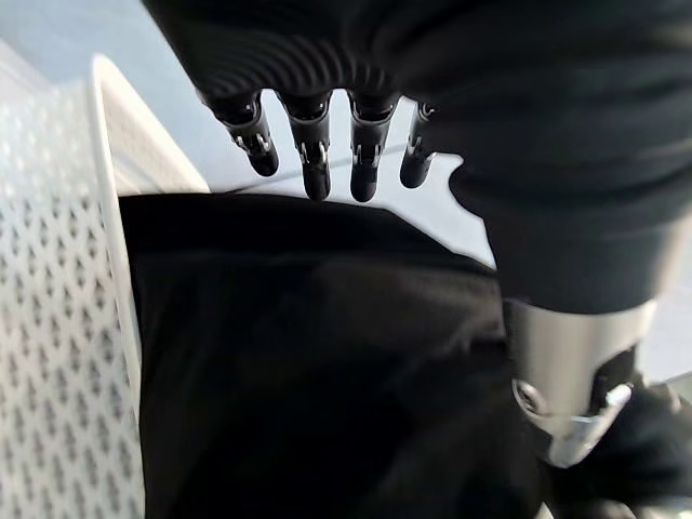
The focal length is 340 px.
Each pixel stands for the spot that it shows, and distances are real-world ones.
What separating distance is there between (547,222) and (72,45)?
82.0cm

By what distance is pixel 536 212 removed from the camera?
5.9cm

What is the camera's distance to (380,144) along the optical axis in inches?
5.84

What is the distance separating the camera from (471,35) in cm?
4.7

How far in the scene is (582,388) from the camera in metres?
0.08

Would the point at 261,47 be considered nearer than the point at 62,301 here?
Yes

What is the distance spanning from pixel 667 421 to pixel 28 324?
0.33m

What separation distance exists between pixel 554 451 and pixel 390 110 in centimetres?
12.7

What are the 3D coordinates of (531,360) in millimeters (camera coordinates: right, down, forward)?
(45, 21, 83)

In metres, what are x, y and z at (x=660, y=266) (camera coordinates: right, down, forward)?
(0.055, -0.002, 0.060)

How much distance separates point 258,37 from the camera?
0.06 meters

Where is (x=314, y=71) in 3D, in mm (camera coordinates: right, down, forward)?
(-8, -43, 72)

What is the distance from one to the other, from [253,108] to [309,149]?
3.6 cm

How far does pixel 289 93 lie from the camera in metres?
0.08

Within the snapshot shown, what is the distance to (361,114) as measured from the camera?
12.7 cm

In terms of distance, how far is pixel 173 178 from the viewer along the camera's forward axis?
0.38 m

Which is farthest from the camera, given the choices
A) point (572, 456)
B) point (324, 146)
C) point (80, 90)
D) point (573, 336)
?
point (80, 90)

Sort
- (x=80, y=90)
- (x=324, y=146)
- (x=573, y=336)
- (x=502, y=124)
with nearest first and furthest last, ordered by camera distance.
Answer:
(x=502, y=124) → (x=573, y=336) → (x=324, y=146) → (x=80, y=90)

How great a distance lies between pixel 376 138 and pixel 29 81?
1.478 ft

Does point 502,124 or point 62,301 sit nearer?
point 502,124

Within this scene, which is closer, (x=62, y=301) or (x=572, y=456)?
(x=572, y=456)

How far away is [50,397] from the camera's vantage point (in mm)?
182
